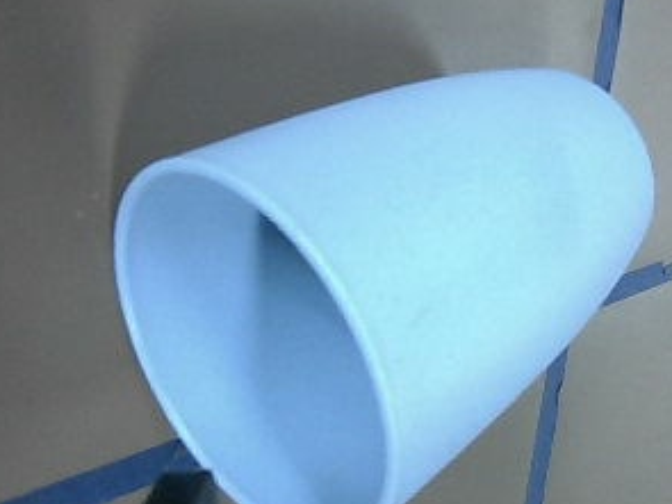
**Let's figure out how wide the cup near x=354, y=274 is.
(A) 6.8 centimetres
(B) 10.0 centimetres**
(A)

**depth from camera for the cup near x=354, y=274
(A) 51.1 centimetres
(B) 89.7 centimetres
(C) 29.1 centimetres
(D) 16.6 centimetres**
(D)

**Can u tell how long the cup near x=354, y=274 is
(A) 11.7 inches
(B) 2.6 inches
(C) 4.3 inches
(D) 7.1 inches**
(C)

